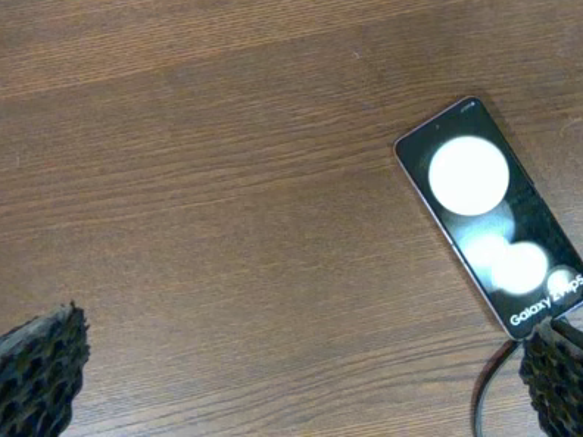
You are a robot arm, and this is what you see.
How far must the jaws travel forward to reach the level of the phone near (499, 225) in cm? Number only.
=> 21.3
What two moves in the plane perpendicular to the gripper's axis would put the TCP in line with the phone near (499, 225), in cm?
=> 12.9 to the right and 10.8 down
